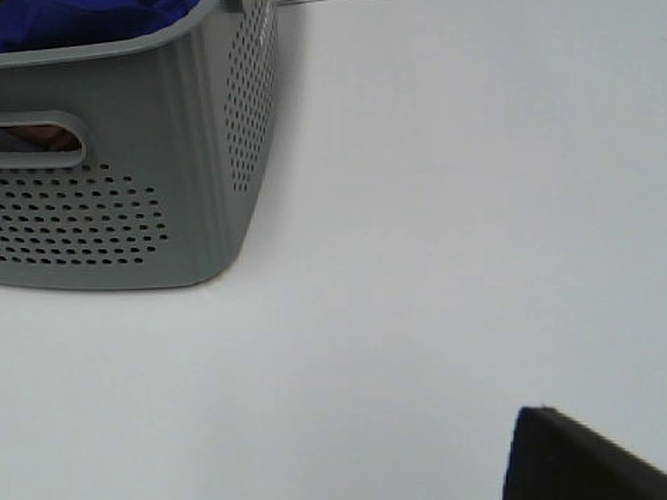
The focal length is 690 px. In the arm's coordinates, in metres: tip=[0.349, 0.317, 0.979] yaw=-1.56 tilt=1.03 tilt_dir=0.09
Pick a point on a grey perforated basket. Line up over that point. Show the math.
Grey perforated basket: pixel (96, 182)
Spot straight below the gripper: below the picture
Offset right in the picture ≈ -0.092 m
Offset up in the picture ≈ 0.230 m
Picture right, in the arm's axes = (cos(yaw), sin(yaw)) = (cos(-1.56), sin(-1.56)) = (0.011, -1.000)
Picture up, in the arm's axes = (-sin(yaw), cos(yaw)) = (1.000, 0.011)
Move = offset right × picture right + offset up × picture up = -0.092 × (0.011, -1.000) + 0.230 × (1.000, 0.011) = (0.229, 0.095) m
Target = tip + move = (0.349, 0.317) + (0.229, 0.095) = (0.578, 0.412) m
Distance to move = √(0.229² + 0.095²) = 0.248 m
Lined up before moving (within 0.02 m)? 0.248 ≥ 0.02, so no
